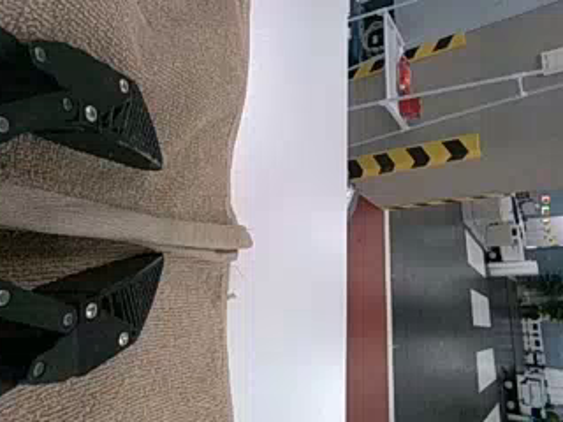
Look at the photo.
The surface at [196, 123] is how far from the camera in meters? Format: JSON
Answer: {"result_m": 0.23}
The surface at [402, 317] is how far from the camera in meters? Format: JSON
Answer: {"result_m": 3.10}
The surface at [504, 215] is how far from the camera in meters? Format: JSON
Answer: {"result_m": 6.79}
